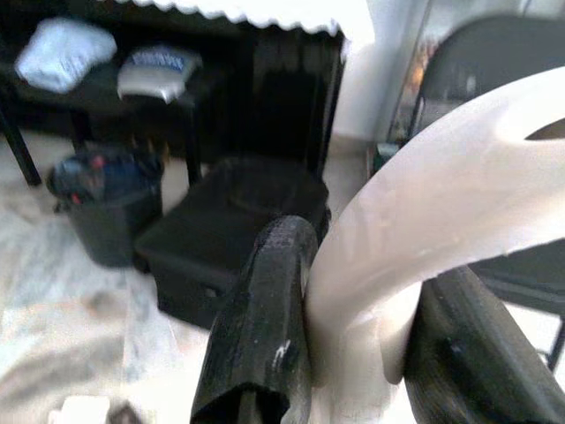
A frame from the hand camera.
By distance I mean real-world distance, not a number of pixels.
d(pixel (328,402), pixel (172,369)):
0.86 metres.
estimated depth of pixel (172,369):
0.82 metres.
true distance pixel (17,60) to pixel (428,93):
1.07 metres.
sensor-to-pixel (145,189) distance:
0.89 metres.
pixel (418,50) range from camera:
1.14 metres.
